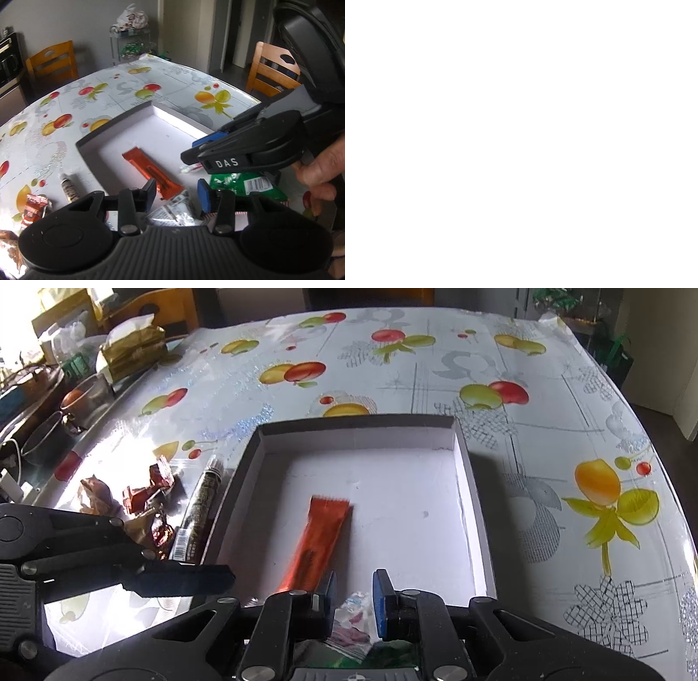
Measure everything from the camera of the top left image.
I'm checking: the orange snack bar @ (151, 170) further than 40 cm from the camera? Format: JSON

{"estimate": false}

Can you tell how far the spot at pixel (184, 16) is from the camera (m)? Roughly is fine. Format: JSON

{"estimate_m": 1.62}

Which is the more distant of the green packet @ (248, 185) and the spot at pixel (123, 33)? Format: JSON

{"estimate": "spot at pixel (123, 33)"}

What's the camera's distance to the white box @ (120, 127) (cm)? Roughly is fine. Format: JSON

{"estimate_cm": 31}

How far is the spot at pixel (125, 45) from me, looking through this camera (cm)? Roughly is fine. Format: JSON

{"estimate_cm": 120}

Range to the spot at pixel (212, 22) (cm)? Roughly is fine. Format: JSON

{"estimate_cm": 175}

